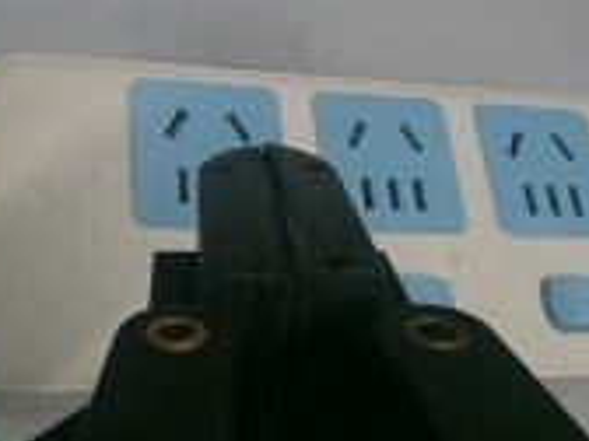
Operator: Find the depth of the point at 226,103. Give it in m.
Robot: 0.167 meters
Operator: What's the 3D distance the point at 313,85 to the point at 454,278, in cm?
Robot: 5.3 centimeters
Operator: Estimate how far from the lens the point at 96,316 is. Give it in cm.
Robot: 14.2 centimeters
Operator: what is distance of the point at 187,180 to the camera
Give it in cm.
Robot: 15.8 centimeters
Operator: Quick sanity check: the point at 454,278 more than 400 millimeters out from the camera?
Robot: no
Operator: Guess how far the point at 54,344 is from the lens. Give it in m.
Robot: 0.138 meters
